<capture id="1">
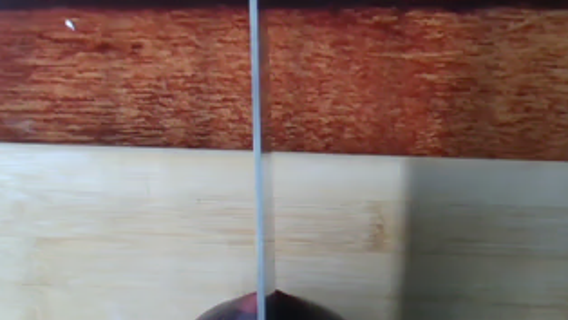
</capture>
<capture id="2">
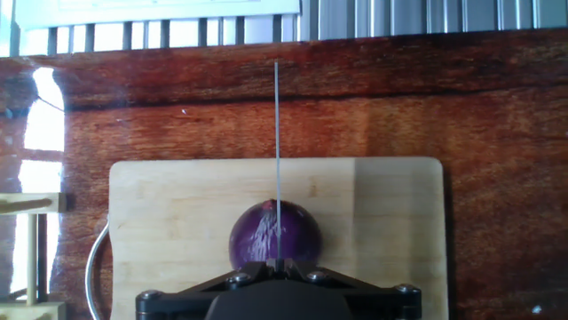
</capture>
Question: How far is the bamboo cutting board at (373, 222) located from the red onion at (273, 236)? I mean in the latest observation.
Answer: 12.0 centimetres

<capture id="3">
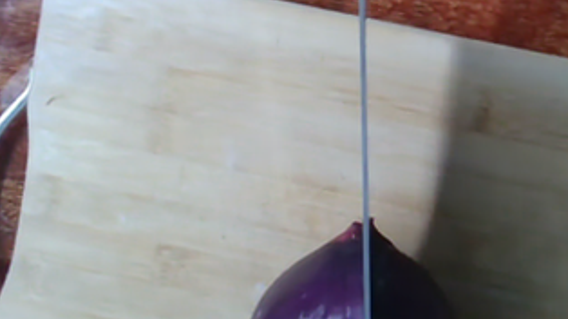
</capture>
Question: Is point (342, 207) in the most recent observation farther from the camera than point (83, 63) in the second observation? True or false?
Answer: false

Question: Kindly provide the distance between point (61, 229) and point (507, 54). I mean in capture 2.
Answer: 50.5 centimetres

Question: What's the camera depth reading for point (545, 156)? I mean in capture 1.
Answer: 34.7 centimetres

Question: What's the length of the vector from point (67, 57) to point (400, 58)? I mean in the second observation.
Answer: 35.5 centimetres

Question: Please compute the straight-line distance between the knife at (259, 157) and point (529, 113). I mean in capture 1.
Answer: 11.6 centimetres

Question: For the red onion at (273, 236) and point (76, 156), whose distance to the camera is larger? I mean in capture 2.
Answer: point (76, 156)

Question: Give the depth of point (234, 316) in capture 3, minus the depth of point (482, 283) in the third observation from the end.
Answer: 5.0 centimetres

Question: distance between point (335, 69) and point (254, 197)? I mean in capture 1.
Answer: 6.6 centimetres

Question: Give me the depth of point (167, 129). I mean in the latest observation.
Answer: 37.9 centimetres

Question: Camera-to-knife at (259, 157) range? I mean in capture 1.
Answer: 33.4 centimetres

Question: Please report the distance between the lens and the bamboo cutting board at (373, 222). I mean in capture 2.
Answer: 40.2 centimetres

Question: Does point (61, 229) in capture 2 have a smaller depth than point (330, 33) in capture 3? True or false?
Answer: false

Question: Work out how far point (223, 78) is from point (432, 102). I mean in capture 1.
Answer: 9.0 centimetres

